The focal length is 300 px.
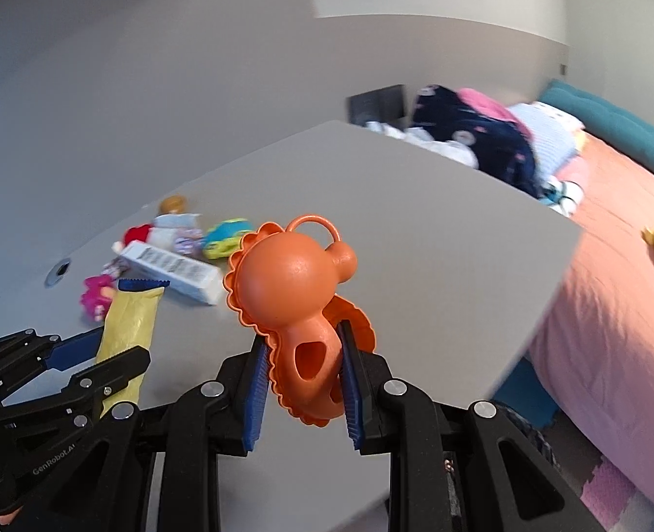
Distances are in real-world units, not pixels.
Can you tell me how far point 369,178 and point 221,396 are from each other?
35.5 cm

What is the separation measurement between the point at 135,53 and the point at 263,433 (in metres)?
0.49

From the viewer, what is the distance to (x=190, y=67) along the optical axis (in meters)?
0.35

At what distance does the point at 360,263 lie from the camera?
10.96 inches

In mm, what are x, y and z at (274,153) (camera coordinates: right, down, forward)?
(-88, -192, 480)

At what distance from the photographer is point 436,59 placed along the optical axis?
62.6 cm

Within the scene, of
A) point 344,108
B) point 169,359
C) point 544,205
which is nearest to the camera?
point 169,359

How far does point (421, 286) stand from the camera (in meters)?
0.25

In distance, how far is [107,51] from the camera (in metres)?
0.25

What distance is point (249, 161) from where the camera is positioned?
0.47 meters

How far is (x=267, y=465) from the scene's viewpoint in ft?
0.54

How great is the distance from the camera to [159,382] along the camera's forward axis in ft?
0.69

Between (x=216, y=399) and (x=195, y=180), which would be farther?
(x=195, y=180)

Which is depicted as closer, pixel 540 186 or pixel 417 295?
pixel 417 295

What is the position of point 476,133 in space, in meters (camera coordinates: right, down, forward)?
(0.300, -0.255, 0.498)

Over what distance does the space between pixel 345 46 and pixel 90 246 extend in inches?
23.35

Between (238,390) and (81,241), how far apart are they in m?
0.49
